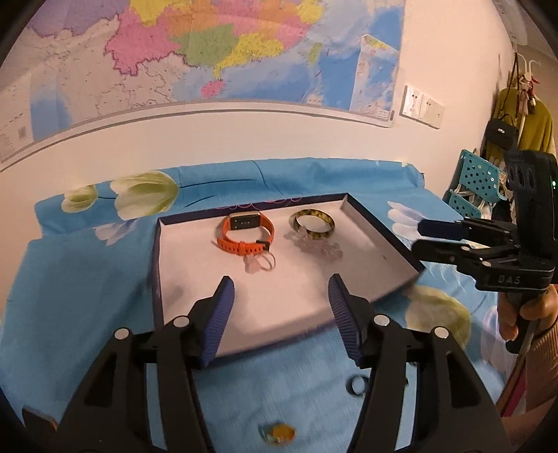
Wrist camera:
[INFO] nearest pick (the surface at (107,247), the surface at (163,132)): The surface at (107,247)
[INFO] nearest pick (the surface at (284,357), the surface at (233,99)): The surface at (284,357)
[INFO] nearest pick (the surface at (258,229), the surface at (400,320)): The surface at (400,320)
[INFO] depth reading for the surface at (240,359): 151 millimetres
